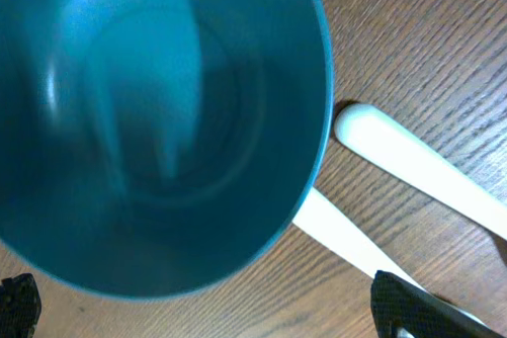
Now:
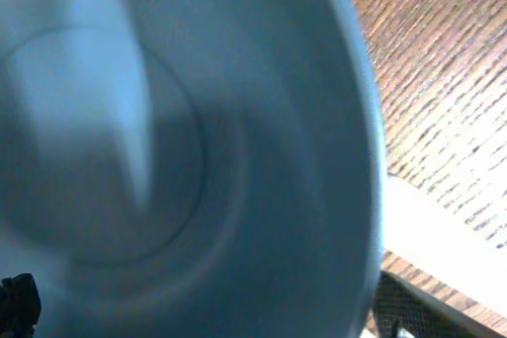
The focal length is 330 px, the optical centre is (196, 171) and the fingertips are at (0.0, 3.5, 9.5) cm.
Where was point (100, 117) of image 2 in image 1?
[166, 72]
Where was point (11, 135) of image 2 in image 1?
[103, 87]
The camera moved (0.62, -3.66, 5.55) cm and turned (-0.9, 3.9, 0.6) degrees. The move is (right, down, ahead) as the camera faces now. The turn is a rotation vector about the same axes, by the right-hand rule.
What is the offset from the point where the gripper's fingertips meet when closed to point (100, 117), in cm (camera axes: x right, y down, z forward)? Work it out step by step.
In image 1: (166, 72)
Lens distortion: small
Without the rotation = (166, 72) rotated by (0.9, -3.9, -0.6) degrees = (142, 66)
Disparity in y = 66 - 117 = -51 px
Pixels from centre = 66 - 171 = -105 px
Depth = (focal length * move down - pixels from centre * move ahead) / disparity = (330 * (-3.66) - (-105) * 5.55) / (-51) = (-1207.8 - (-582.75)) / (-51) = -625.05 / (-51) = 12.3 cm
Right of the camera = (x - centre x) * depth / focal length = (100 - 196) * 12.3 / 330 = -3.6 cm
Down from the camera = (y - centre y) * depth / focal length = (117 - 171) * 12.3 / 330 = -2.0 cm
Offset = (right, down, depth) - fingertips = (-3.6, -2.0, 12.3) - (0.0, 3.5, 9.5) = (-3.6, -5.5, 2.8) cm
Between the fingers? no
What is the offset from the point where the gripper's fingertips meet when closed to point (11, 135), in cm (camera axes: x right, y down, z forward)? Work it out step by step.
In image 1: (103, 87)
Lens distortion: small
Without the rotation = (103, 87) rotated by (0.9, -3.9, -0.6) degrees = (77, 81)
Disparity in x = 77 - 11 = 66 px
Pixels from centre = 77 - 196 = -119 px
Depth = (focal length * move right - pixels from centre * move ahead) / disparity = (330 * 0.62 - (-119) * 5.55) / 66 = (204.6 - (-660.45)) / 66 = 865.05 / 66 = 13.1 cm
Right of the camera = (x - centre x) * depth / focal length = (11 - 196) * 13.1 / 330 = -7.3 cm
Down from the camera = (y - centre y) * depth / focal length = (135 - 171) * 13.1 / 330 = -1.4 cm
Offset = (right, down, depth) - fingertips = (-7.3, -1.4, 13.1) - (0.0, 3.5, 9.5) = (-7.3, -4.9, 3.6) cm
Between the fingers? no
